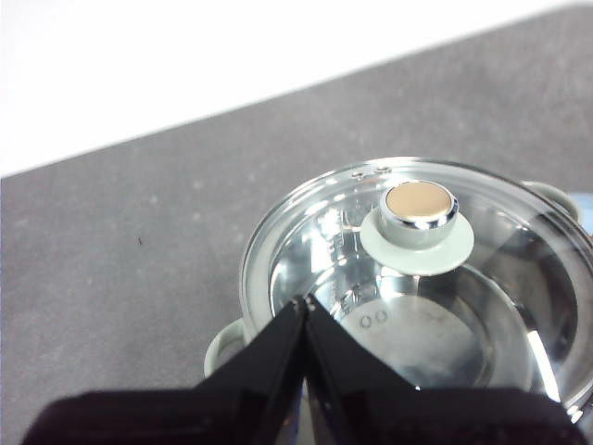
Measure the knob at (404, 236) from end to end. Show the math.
True size ≈ 5.8 cm
Opposite edges: (369, 254), (457, 210)
Size in the image = √((457 - 369)² + (254 - 210)²) = 98 px
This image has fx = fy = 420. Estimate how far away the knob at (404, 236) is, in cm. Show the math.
Depth = focal length · true size / size in the image = 420 · 5.8 / 98 = 24.9 cm
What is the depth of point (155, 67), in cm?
68.2
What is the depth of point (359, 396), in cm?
6.0
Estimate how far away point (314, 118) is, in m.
0.730
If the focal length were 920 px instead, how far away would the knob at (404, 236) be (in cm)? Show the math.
Depth = focal length · true size / size in the image = 920 · 5.8 / 98 = 54.4 cm
